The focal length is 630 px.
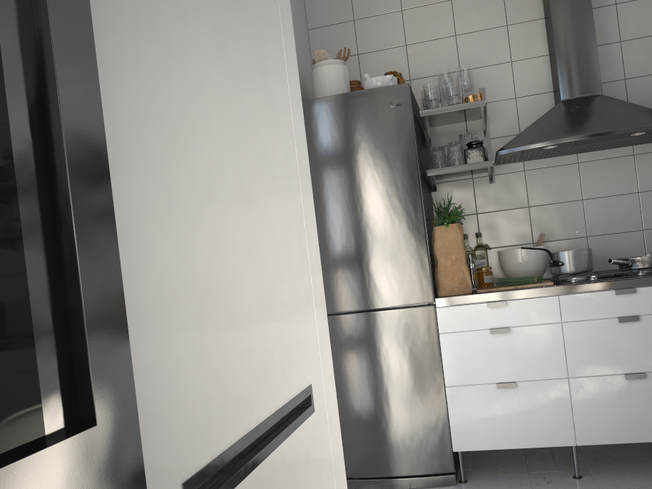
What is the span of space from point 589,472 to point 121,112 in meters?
2.78

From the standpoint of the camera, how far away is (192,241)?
660mm

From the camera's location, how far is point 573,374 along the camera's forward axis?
2.64 metres

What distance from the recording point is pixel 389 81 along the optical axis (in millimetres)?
2953

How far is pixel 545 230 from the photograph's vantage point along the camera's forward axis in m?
3.30

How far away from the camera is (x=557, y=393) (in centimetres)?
265

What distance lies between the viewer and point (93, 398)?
17.4 inches

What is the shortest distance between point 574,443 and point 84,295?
2633 millimetres

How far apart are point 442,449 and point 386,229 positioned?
3.30ft

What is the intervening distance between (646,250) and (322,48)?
2.04 meters

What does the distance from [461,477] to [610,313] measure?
0.97 meters

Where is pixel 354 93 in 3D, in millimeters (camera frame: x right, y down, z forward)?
(130, -678, 2859)

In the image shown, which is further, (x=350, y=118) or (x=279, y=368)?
(x=350, y=118)

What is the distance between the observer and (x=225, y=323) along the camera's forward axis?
0.71 meters

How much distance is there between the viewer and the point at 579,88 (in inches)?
120

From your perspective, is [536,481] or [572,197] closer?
[536,481]

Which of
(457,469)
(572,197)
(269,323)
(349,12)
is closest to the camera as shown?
(269,323)

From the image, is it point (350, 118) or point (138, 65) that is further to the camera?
point (350, 118)

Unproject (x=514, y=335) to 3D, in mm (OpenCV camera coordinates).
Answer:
(813, 392, 2701)

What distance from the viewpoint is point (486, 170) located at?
10.8 feet

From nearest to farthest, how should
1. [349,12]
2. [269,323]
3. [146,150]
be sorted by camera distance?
[146,150] → [269,323] → [349,12]

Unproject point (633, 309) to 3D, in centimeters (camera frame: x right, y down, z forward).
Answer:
(127, 27, 259)

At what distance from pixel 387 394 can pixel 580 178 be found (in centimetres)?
152
